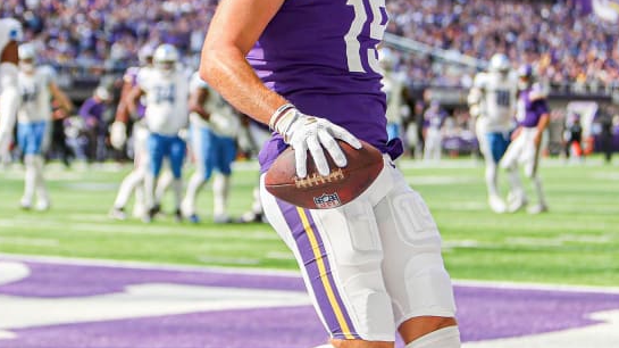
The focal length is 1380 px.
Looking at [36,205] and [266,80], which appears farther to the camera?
[36,205]

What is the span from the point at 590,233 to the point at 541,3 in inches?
1390

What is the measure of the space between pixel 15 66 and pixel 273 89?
5.30 metres

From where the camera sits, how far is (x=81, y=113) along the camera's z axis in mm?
32699

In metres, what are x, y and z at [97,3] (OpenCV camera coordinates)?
(-6.29, -5.03, 40.80)

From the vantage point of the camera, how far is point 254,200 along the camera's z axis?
15.8m

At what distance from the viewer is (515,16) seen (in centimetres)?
4678

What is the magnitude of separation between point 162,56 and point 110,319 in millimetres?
7550

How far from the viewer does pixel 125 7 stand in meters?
41.2

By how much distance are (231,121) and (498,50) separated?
3158cm

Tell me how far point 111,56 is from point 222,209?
23371 millimetres

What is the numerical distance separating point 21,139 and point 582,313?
10.9m

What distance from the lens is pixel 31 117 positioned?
57.1 feet

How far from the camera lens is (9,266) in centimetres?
1043

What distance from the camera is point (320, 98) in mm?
3629

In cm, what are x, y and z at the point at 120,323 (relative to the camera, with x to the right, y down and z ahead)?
(-102, 81, 748)

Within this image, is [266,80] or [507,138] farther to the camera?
[507,138]

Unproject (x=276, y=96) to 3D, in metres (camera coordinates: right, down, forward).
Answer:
(-0.08, -0.19, 3.41)

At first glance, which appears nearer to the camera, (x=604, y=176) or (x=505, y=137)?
(x=505, y=137)

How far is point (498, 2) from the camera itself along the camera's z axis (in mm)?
48473

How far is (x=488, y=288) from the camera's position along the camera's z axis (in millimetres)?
8953

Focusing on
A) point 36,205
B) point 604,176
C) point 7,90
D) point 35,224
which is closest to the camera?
point 7,90

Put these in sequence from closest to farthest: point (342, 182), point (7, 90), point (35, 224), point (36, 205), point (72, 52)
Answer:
point (342, 182) → point (7, 90) → point (35, 224) → point (36, 205) → point (72, 52)
